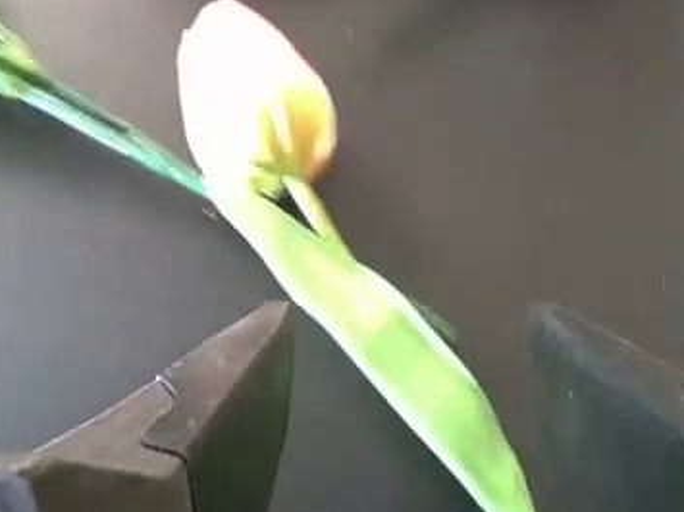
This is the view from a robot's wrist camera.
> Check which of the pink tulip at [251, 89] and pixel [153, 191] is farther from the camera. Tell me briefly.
Looks like pixel [153, 191].
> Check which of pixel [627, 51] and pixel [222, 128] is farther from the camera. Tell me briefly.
Looks like pixel [627, 51].
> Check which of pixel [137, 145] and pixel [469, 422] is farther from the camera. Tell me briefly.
Looks like pixel [137, 145].
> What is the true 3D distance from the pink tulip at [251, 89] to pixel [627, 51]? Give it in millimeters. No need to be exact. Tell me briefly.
Looks like 113 millimeters.
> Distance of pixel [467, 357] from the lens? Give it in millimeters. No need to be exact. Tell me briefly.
It's roughly 146 millimeters from the lens.
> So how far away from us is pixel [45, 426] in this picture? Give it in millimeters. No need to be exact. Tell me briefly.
About 141 millimeters.
